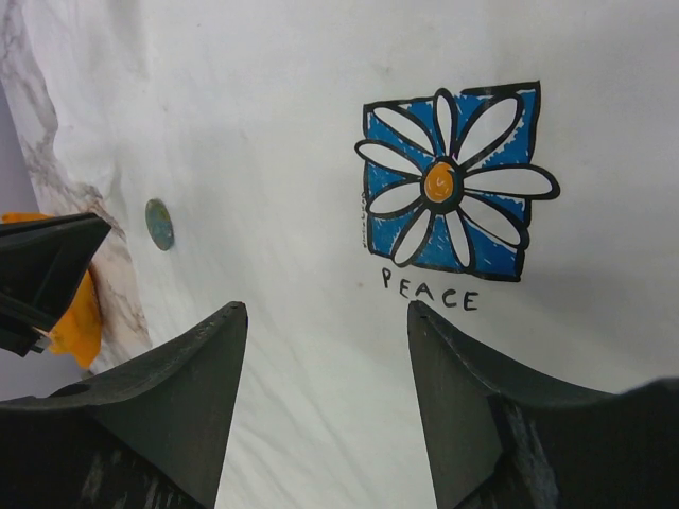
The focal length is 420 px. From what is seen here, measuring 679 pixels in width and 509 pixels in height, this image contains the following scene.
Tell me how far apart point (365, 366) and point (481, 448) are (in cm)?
15.7

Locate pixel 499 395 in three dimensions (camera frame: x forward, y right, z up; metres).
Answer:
(0.066, 0.025, -0.022)

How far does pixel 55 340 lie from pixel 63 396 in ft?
1.825

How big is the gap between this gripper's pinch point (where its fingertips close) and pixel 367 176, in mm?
69

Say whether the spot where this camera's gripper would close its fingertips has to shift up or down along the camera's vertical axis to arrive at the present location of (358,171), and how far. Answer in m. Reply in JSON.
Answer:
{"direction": "up", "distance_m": 0.058}

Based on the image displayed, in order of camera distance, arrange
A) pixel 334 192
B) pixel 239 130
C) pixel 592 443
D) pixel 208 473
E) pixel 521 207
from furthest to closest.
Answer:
pixel 239 130
pixel 334 192
pixel 521 207
pixel 208 473
pixel 592 443

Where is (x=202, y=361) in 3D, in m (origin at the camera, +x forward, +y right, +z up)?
(0.102, -0.034, -0.026)

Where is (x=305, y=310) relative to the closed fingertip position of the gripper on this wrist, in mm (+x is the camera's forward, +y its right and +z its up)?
(97, -16, -12)

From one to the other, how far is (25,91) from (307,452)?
0.555m

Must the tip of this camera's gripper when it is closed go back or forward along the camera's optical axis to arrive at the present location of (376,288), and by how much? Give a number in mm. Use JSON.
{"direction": "forward", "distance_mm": 53}

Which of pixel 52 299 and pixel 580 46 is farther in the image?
pixel 52 299

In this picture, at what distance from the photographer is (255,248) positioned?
263 millimetres

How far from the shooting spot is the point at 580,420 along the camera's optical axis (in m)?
0.044

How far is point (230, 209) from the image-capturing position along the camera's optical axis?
269 mm

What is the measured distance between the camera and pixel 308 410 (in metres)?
0.273

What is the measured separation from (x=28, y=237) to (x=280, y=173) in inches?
6.82

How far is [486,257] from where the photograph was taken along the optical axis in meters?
0.158

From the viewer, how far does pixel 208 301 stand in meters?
0.326

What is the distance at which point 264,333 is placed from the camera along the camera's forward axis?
283 mm

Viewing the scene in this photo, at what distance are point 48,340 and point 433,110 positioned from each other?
27.5 cm

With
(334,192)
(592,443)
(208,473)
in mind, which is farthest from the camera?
(334,192)

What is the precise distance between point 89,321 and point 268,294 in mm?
398

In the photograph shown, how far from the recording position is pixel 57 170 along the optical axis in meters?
0.517

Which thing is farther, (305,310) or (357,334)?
(305,310)

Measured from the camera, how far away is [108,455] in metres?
0.062

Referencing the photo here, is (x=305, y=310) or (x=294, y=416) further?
(x=294, y=416)

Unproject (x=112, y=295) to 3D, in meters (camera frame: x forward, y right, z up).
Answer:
(0.502, -0.278, -0.047)
